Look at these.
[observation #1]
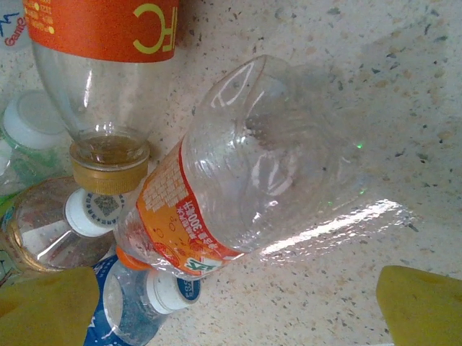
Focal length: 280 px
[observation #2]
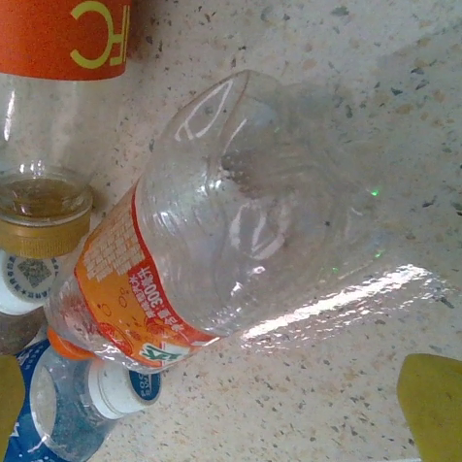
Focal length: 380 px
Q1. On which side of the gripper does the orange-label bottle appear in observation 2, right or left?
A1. left

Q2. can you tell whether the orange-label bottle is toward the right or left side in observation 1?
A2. left

